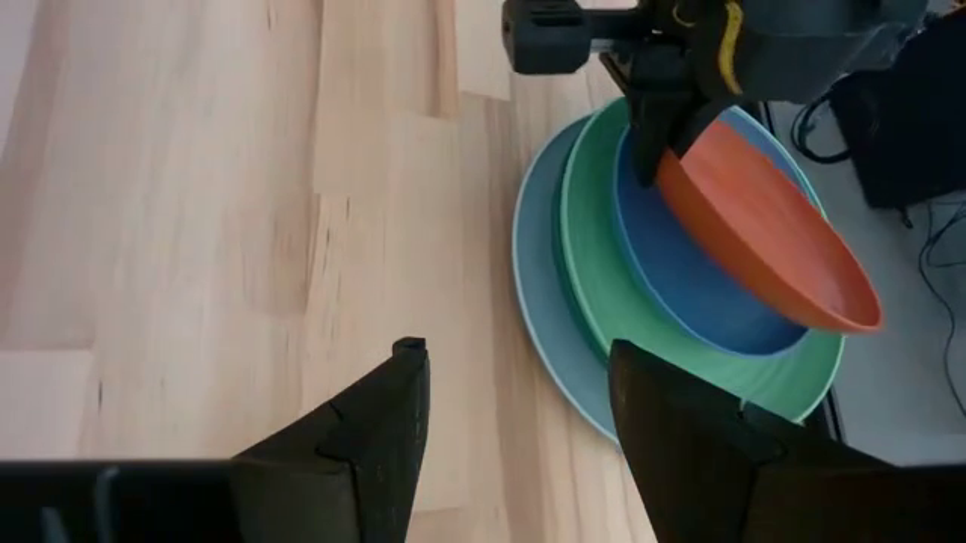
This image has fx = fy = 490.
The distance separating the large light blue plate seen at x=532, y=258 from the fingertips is 20.4 centimeters.
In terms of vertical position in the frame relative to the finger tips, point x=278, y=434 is further down.
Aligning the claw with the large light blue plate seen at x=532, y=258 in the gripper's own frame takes 2.2 centimeters to the right and 4.4 centimeters down.
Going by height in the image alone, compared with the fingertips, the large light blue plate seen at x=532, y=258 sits higher.
